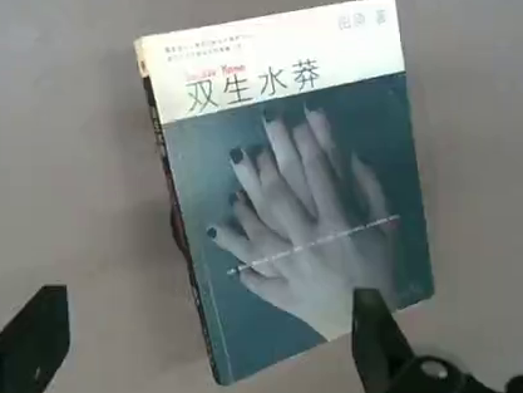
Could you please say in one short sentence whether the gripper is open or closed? The gripper is open.
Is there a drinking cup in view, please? No, there isn't.
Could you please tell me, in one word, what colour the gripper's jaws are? Black
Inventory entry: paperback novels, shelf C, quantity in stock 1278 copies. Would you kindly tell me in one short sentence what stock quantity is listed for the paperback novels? The listed stock quantity is 1278 copies.
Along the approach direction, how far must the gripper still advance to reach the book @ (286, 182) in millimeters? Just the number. 151
